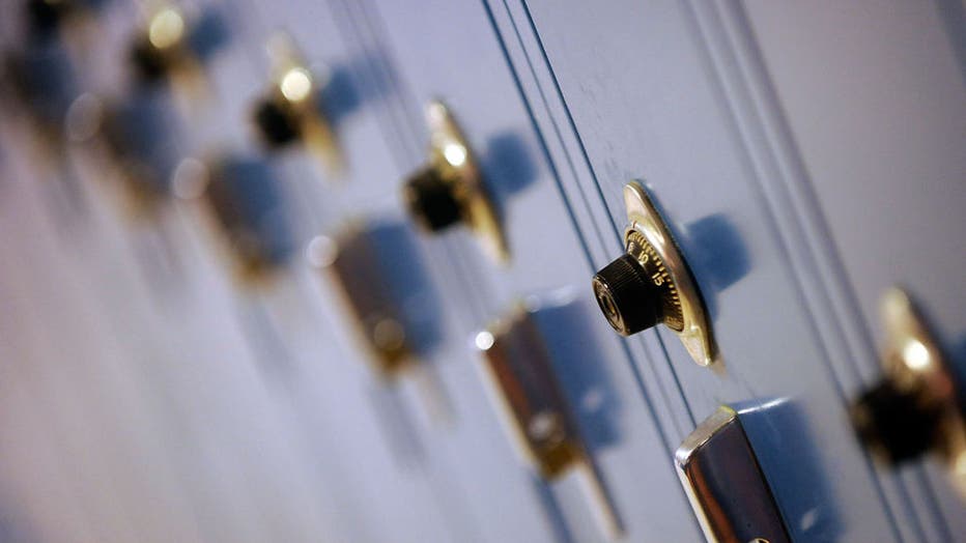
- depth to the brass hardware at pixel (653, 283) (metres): 0.59
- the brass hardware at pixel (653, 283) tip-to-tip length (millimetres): 80
